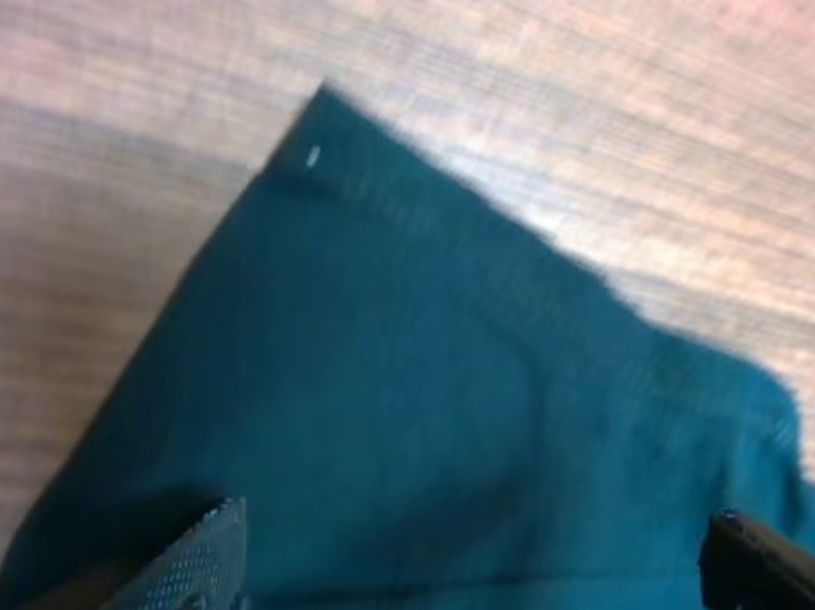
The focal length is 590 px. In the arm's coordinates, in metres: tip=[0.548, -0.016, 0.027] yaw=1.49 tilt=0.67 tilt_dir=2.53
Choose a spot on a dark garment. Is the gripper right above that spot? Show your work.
Dark garment: at (483, 447)
Spot straight below the gripper: (419, 498)
Error right in the image ≈ 0.014 m
Error up in the image ≈ 0.010 m
Image right, in the arm's axes = (cos(yaw), sin(yaw)) = (cos(1.49), sin(1.49)) = (0.081, 0.997)
Image up, in the arm's axes = (-sin(yaw), cos(yaw)) = (-0.997, 0.081)
Move = error right × image right + error up × image up = 0.014 × (0.081, 0.997) + 0.010 × (-0.997, 0.081) = (-0.009, 0.015) m
Goal = tip + move = (0.548, -0.016) + (-0.009, 0.015) = (0.539, -0.001) m
Distance to move = √((-0.009)² + 0.015²) = 0.017 m
Lined up (within 0.02 m)? 0.017 < 0.02, so yes
